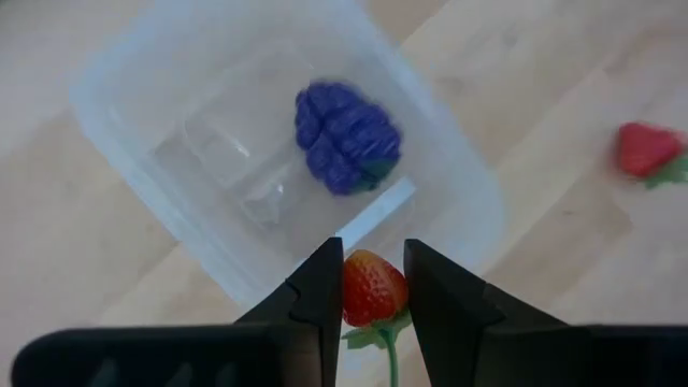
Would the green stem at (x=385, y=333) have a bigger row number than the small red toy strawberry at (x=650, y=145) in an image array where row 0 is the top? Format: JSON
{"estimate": "yes"}
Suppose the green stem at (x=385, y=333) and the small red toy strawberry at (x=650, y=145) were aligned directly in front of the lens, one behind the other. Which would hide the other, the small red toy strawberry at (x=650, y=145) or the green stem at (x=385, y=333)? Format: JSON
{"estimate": "the green stem"}
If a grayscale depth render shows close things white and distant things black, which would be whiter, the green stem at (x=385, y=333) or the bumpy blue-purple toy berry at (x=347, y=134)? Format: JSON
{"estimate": "the green stem"}
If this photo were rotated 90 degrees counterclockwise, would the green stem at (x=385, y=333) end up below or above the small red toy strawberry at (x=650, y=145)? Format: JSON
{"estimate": "below"}
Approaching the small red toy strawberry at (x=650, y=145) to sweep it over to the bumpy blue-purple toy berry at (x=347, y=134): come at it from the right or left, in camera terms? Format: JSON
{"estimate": "right"}
